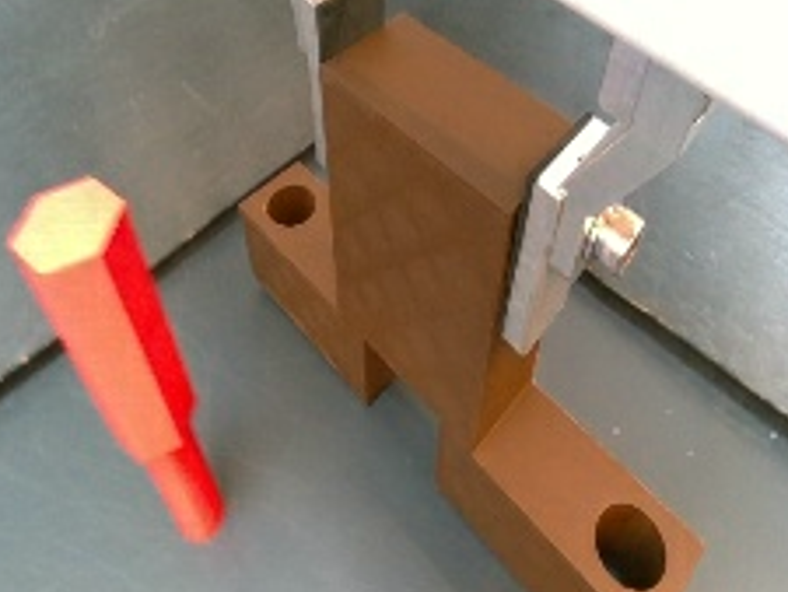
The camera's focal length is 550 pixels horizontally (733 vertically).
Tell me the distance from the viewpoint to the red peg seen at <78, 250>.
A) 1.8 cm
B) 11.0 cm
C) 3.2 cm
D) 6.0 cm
B
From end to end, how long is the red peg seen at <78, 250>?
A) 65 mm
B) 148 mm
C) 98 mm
C
